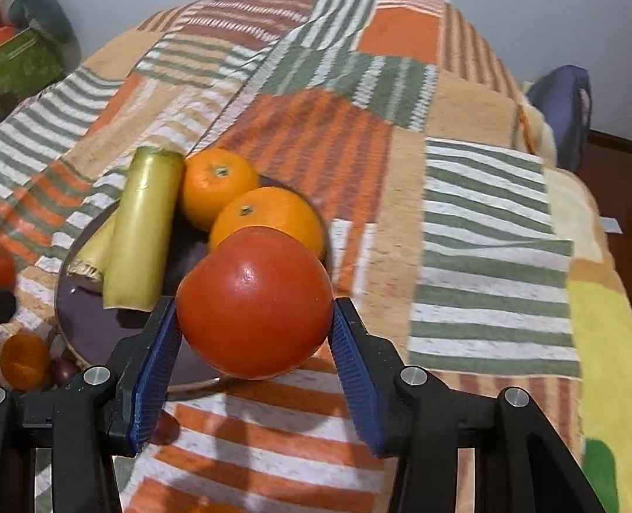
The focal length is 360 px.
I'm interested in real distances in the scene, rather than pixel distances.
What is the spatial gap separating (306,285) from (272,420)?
10.4cm

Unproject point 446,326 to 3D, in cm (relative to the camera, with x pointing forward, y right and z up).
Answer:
(21.8, 8.4, -4.5)

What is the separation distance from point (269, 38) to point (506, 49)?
1.167 m

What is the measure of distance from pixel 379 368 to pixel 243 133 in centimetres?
29.4

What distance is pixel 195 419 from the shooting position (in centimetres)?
17.1

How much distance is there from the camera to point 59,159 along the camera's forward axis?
29.7cm

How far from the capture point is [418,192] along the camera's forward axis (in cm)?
27.9

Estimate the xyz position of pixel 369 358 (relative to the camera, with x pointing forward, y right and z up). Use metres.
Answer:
(0.088, 0.014, -0.025)

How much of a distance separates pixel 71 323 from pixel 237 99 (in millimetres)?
293

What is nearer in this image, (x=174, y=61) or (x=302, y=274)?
(x=302, y=274)

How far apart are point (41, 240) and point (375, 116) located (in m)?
0.365

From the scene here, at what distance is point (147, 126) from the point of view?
0.364 metres

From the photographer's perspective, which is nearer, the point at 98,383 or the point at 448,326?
the point at 98,383

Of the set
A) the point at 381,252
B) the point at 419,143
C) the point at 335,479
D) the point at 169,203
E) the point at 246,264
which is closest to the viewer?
the point at 246,264

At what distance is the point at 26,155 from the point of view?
31.4 cm

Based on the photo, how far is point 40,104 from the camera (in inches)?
13.28

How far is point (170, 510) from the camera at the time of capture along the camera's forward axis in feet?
0.445

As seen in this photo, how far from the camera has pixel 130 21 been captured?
3.644 feet

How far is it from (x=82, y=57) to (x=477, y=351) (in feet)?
5.954

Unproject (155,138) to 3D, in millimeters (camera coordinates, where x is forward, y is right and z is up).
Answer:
(310, -153, 113)

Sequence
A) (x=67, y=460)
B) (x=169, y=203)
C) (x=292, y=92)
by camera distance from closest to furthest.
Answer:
(x=67, y=460)
(x=169, y=203)
(x=292, y=92)

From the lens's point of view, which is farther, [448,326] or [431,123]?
[431,123]

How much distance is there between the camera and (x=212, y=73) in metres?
0.426
